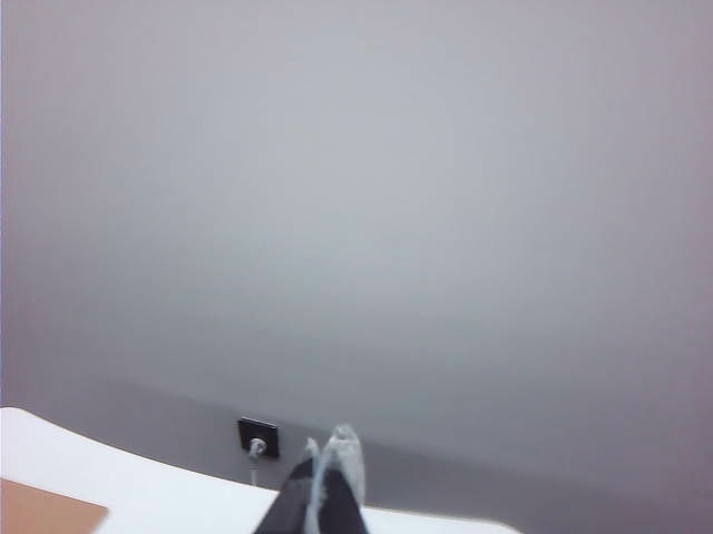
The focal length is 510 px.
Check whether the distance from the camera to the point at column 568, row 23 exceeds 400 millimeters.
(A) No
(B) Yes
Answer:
B
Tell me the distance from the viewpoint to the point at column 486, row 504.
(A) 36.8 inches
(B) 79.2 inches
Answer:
A
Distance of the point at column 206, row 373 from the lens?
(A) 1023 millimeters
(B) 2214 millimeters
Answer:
A
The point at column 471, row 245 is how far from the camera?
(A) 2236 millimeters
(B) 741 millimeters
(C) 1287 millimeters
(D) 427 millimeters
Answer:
B
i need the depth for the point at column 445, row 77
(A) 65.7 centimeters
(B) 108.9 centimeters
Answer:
A
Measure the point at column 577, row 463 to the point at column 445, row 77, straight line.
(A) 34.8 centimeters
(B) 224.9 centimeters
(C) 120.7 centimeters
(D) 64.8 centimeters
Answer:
D
